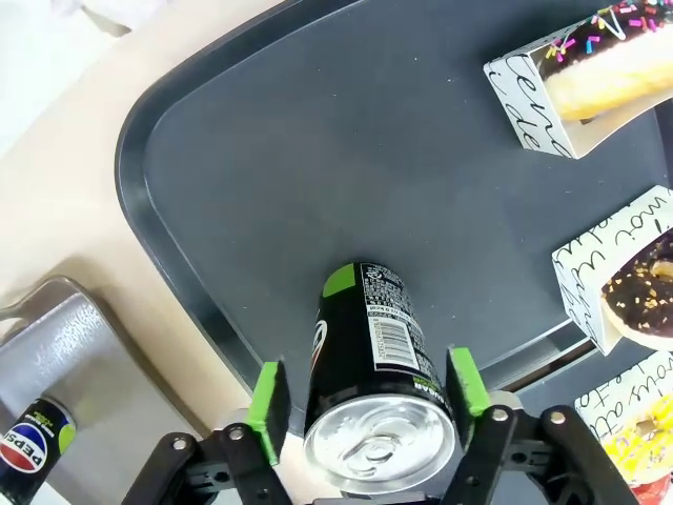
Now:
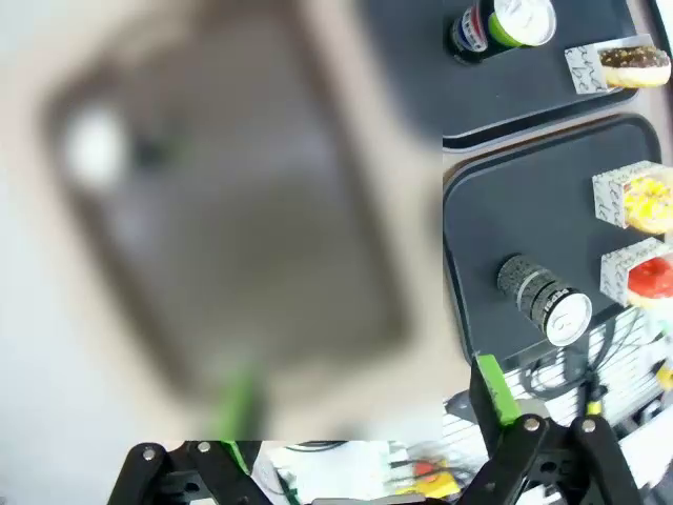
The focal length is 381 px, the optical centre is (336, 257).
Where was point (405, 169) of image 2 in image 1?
[297, 448]
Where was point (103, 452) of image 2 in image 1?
out of view
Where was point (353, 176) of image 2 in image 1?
hidden
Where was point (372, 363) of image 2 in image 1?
out of view
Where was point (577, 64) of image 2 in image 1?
[567, 287]
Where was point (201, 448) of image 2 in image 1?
on the gripper
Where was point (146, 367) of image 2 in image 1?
out of view
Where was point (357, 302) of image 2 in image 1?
out of view
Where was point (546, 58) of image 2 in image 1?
[511, 280]
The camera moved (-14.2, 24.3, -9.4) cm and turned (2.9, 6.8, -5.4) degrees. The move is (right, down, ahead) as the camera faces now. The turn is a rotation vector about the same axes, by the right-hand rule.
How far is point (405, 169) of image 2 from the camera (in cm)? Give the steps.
Same point in image 1: (297, 448)
Lens distortion: too large to triangulate
Depth ≈ 35.3 cm
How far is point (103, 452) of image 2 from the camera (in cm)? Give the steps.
Same point in image 1: out of view, so can't triangulate
Depth ≈ 46.4 cm
